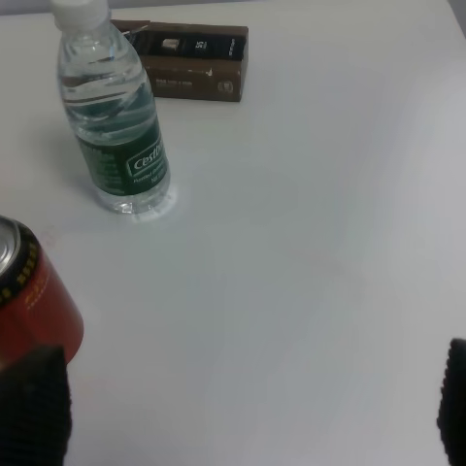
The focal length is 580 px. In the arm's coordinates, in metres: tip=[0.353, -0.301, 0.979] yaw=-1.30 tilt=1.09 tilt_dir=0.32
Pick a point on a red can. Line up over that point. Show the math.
Red can: pixel (3, 298)
Going straight down, the gripper lands: below the image
Error right in the image ≈ -0.145 m
Error up in the image ≈ 0.122 m
Image right, in the arm's axes = (cos(yaw), sin(yaw)) = (cos(-1.30), sin(-1.30)) = (0.267, -0.964)
Image up, in the arm's axes = (-sin(yaw), cos(yaw)) = (0.964, 0.267)
Move = error right * image right + error up * image up = -0.145 * (0.267, -0.964) + 0.122 * (0.964, 0.267) = (0.079, 0.172) m
New position = tip + move = (0.353, -0.301) + (0.079, 0.172) = (0.432, -0.129) m
Length of the move = sqrt(0.079^2 + 0.172^2) = 0.189 m
Lined up already (within 0.02 m)? 0.189 >= 0.02, so no
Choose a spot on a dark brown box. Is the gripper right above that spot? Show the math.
Dark brown box: pixel (197, 62)
Going straight down, the gripper lands: below the image
Error right in the image ≈ -0.062 m
Error up in the image ≈ 0.397 m
Image right, in the arm's axes = (cos(yaw), sin(yaw)) = (cos(-1.30), sin(-1.30)) = (0.267, -0.964)
Image up, in the arm's axes = (-sin(yaw), cos(yaw)) = (0.964, 0.267)
Move = error right * image right + error up * image up = -0.062 * (0.267, -0.964) + 0.397 * (0.964, 0.267) = (0.366, 0.166) m
New position = tip + move = (0.353, -0.301) + (0.366, 0.166) = (0.719, -0.135) m
Length of the move = sqrt(0.366^2 + 0.166^2) = 0.402 m
Lined up (within 0.02 m)? 0.402 >= 0.02, so no
